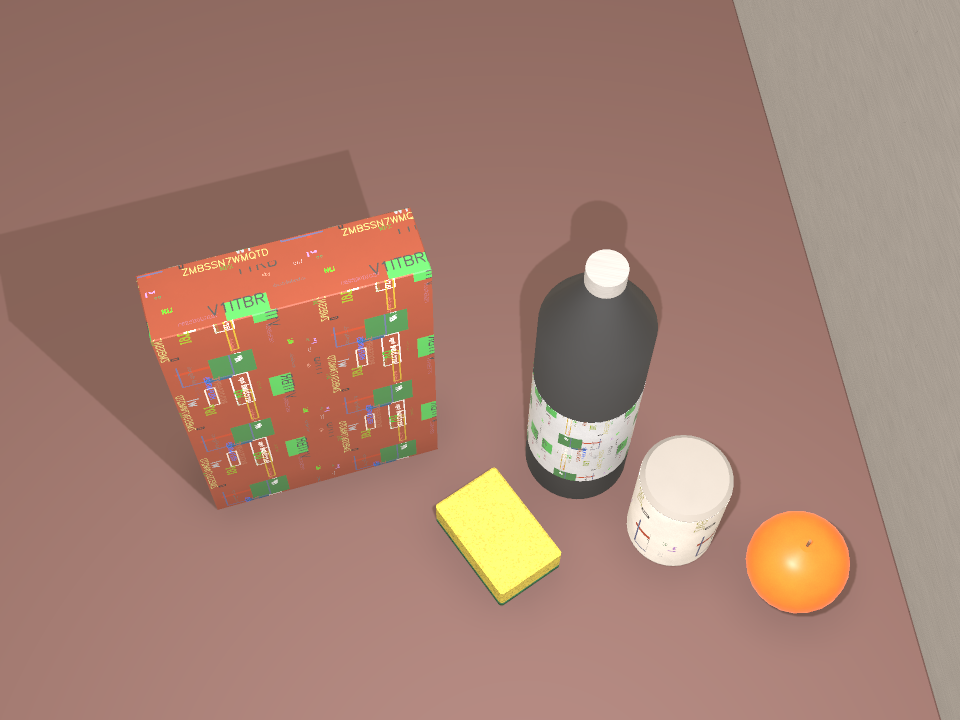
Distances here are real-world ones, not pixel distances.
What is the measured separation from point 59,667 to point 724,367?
0.624m

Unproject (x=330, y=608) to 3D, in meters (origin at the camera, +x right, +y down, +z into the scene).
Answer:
(-0.123, 0.205, 1.206)

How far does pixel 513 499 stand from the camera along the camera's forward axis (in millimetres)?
1217

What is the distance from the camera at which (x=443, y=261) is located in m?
1.361

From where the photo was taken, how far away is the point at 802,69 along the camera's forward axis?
2.045 meters

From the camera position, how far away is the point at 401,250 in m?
1.010

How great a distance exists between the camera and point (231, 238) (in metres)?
1.370

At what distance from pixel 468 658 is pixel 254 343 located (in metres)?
0.340

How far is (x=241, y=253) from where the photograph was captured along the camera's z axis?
3.303 ft

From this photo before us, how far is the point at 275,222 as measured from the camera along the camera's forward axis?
4.524ft

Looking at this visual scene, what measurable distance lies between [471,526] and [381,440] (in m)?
0.104

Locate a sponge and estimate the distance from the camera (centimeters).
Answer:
(498, 536), 120.2 centimeters

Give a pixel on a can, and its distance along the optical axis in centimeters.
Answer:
[679, 499], 113.6 centimeters

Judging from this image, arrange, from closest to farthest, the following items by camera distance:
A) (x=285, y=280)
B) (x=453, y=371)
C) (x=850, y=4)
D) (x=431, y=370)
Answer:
1. (x=285, y=280)
2. (x=431, y=370)
3. (x=453, y=371)
4. (x=850, y=4)

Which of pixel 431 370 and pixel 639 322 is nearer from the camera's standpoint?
pixel 639 322

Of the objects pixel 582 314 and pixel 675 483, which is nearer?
pixel 582 314

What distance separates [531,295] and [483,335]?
61 mm

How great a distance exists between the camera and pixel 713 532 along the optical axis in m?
1.187

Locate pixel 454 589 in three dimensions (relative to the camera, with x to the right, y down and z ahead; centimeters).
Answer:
(-2.1, 19.1, 121.5)
